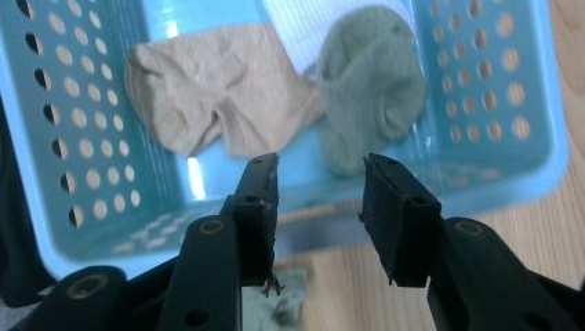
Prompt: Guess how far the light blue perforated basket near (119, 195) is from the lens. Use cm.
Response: 16.1 cm.

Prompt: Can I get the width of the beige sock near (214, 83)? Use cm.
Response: My estimate is 10.3 cm.

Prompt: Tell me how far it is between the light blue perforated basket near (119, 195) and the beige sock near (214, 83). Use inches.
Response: That's roughly 3.3 in.

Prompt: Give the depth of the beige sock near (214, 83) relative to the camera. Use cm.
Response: It's 18.5 cm away.

